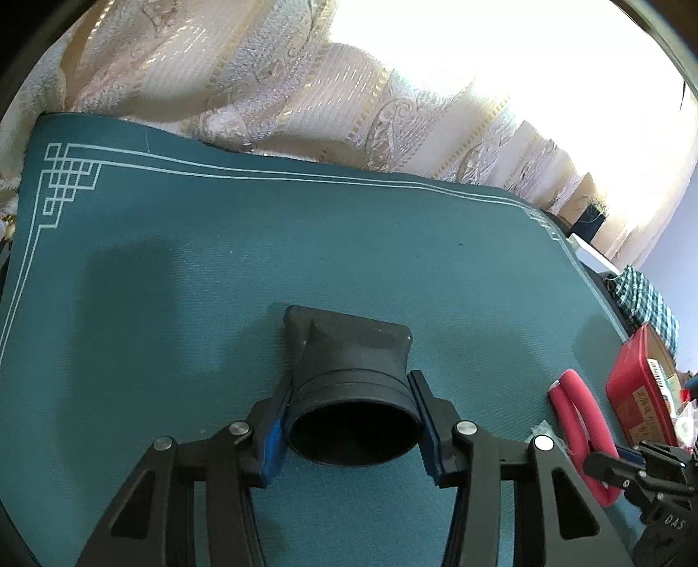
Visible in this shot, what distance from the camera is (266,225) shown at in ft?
0.656

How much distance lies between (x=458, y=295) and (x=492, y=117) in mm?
265

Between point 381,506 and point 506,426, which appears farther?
point 506,426

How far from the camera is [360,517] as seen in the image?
93 millimetres

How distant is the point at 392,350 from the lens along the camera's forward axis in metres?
0.111

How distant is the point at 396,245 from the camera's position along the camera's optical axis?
22.2cm

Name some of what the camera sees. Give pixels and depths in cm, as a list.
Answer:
- black nozzle (354, 375): 8.5 cm
- tabletop (175, 271): 15.1 cm

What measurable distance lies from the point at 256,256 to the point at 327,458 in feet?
0.456

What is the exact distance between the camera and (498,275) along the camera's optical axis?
0.235 meters

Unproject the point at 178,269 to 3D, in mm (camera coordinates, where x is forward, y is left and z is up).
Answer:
(153, 119, 25)

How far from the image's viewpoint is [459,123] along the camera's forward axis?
0.260 metres

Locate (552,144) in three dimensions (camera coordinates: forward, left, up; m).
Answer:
(0.332, -0.380, 0.308)

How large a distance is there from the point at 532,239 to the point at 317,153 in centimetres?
31.5

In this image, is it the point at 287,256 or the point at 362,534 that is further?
the point at 287,256

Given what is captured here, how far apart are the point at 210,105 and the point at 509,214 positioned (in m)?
0.418

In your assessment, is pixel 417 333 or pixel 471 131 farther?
pixel 471 131

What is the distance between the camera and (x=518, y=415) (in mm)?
143

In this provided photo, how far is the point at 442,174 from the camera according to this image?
0.345 metres
